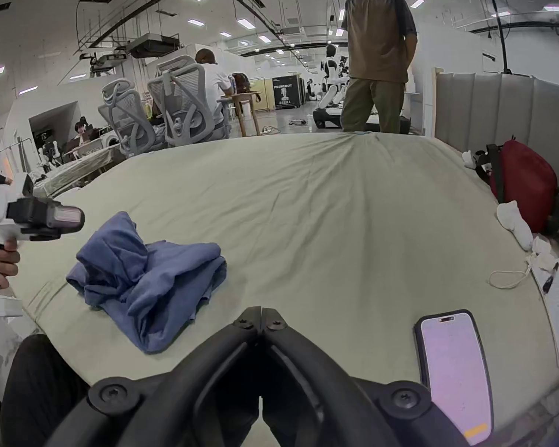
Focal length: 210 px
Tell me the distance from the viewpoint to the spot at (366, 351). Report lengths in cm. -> Approximately 17.8 cm.
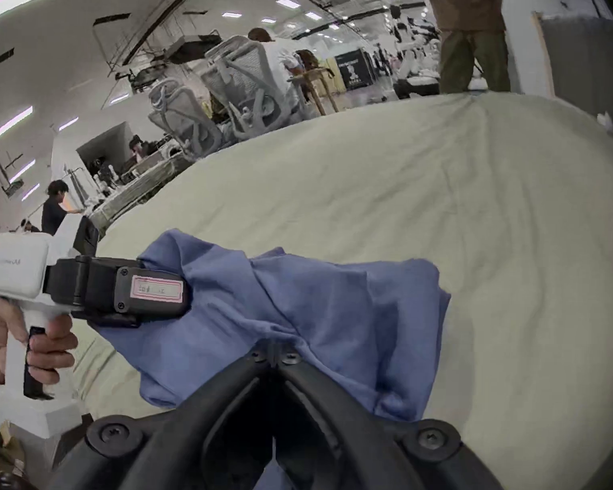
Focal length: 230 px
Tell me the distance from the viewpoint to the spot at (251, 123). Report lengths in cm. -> Approximately 127.8 cm.
